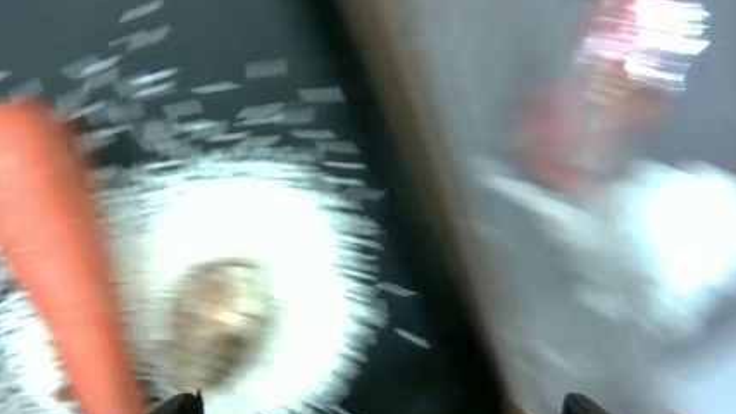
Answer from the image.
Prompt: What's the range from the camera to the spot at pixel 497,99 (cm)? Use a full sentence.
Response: In camera coordinates, the spot at pixel 497,99 has a depth of 24.5 cm.

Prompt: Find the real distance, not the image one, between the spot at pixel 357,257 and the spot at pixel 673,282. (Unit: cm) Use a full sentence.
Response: A straight line from the spot at pixel 357,257 to the spot at pixel 673,282 would be 18.0 cm long.

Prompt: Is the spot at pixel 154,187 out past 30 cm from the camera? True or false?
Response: False.

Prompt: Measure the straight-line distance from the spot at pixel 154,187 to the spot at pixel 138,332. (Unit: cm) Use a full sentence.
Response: A string stretched from the spot at pixel 154,187 to the spot at pixel 138,332 would measure 5.6 cm.

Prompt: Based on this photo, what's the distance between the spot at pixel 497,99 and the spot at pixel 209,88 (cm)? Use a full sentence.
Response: The spot at pixel 209,88 lies at a distance from the spot at pixel 497,99 of about 12.1 cm.

